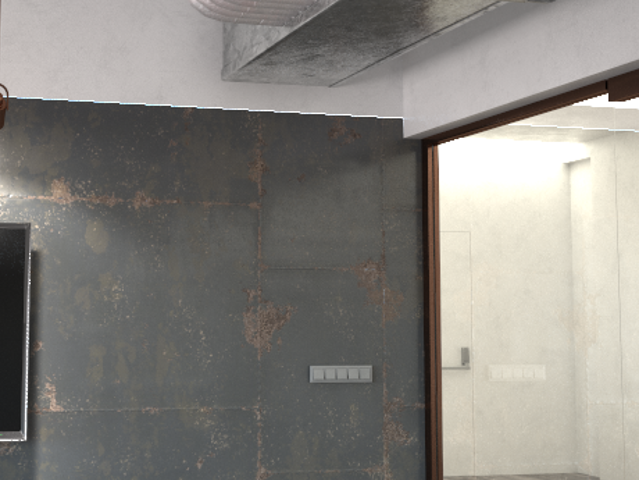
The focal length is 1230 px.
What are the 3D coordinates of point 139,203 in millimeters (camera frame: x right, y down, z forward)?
(-842, -169, 5721)

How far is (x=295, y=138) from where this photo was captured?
601cm

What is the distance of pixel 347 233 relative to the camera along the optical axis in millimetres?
6080

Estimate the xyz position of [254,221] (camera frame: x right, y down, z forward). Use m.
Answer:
(-0.31, -0.09, 5.92)

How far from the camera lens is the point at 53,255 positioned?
18.3 ft

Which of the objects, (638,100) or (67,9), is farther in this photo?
(67,9)

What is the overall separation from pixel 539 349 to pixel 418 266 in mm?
1120

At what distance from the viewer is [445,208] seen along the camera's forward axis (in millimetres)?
6050

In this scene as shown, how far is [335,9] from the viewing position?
455 centimetres

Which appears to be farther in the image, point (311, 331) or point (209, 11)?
point (311, 331)

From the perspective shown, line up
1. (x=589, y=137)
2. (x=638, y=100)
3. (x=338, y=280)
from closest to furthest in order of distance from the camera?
(x=638, y=100) → (x=589, y=137) → (x=338, y=280)

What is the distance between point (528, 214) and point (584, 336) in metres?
0.64

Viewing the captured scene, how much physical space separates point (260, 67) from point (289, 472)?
1.91 metres

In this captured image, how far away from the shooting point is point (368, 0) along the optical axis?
4.43 meters

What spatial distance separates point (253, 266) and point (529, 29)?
1.74m

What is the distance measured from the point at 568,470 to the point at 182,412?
177cm

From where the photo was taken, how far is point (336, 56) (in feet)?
17.6

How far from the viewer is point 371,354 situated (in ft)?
20.0

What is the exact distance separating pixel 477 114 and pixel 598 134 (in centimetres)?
80

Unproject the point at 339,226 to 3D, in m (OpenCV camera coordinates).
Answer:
(0.10, -0.07, 6.06)

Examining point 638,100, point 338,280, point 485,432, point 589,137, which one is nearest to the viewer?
point 638,100

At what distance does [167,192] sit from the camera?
18.9 feet

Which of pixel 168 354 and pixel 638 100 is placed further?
pixel 168 354
